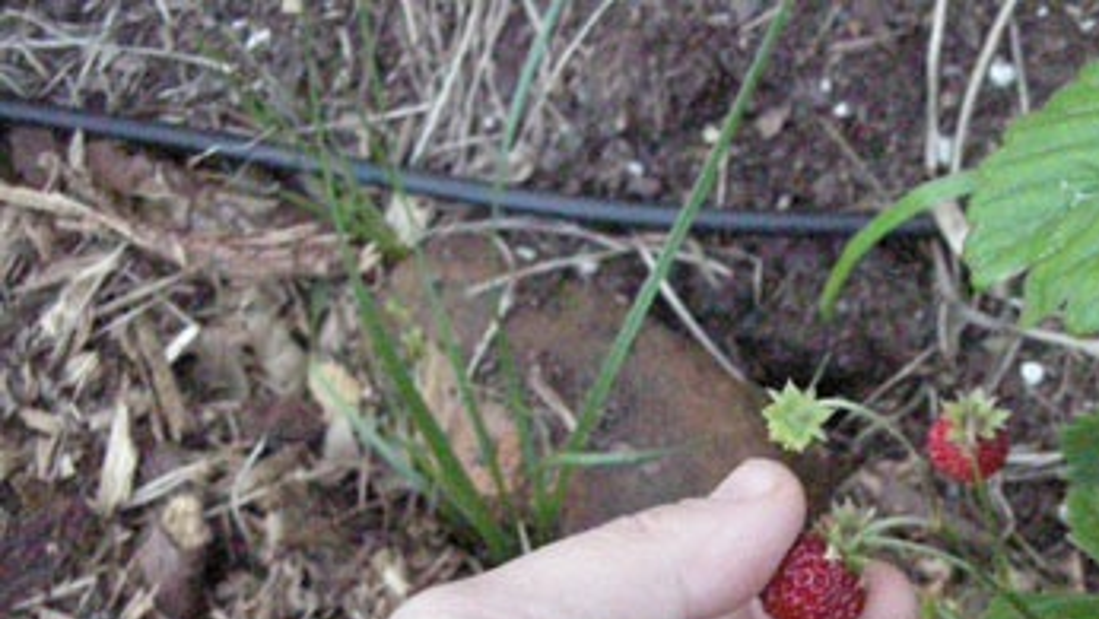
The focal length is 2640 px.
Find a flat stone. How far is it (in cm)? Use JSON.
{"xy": [557, 379], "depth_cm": 56.8}
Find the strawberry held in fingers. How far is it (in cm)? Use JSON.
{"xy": [821, 579], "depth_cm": 43.4}
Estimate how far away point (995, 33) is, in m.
0.571
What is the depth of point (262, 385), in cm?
59.2
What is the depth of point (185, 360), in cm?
59.4
